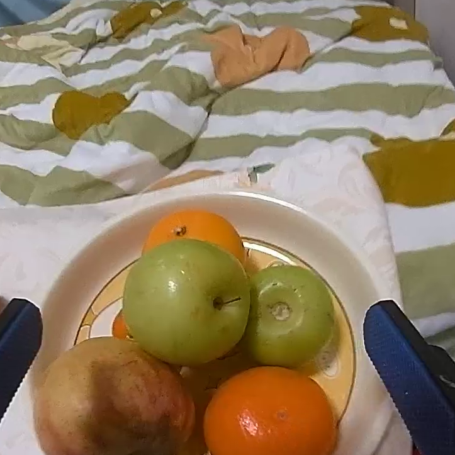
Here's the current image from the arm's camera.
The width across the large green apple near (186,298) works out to 2.0 inches.
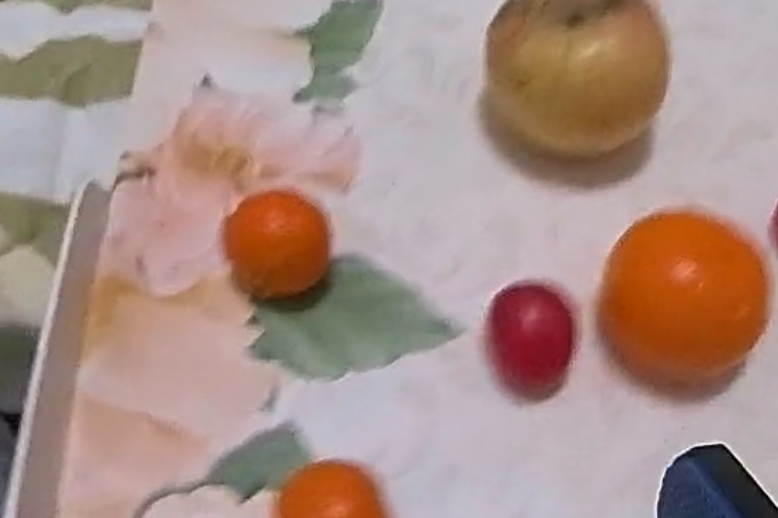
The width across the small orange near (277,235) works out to 1.4 inches.
